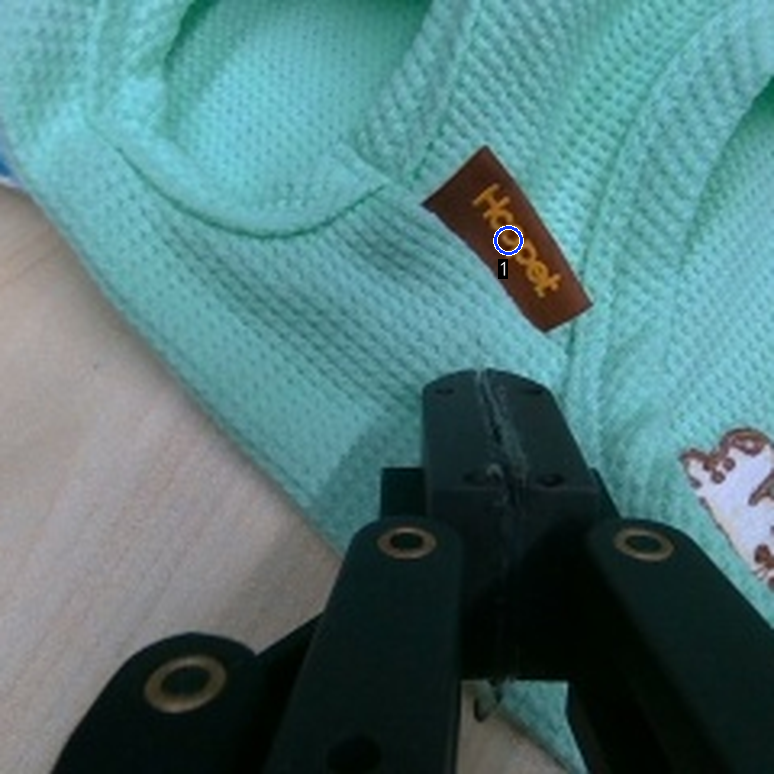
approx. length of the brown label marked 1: 0.026 m
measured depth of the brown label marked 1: 0.100 m
